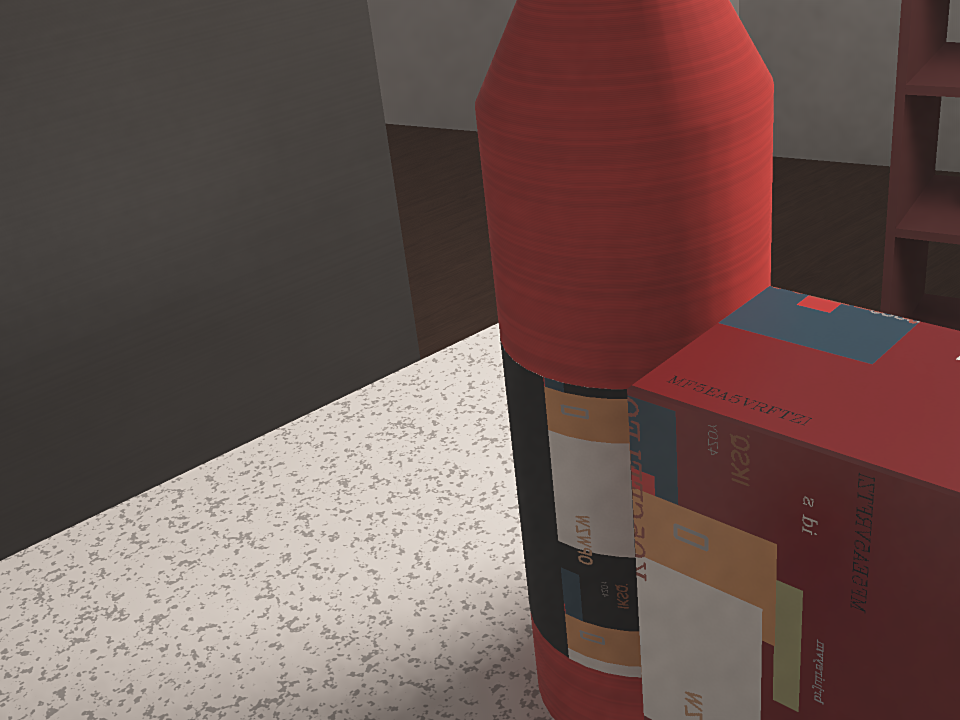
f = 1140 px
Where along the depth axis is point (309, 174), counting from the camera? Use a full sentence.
Looking through the camera, point (309, 174) is about 80.3 cm away.
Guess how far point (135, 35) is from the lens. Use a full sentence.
The estimated depth of point (135, 35) from the camera is 69.3 cm.
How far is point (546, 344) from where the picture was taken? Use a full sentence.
The z-distance from the camera to point (546, 344) is 34.2 cm.
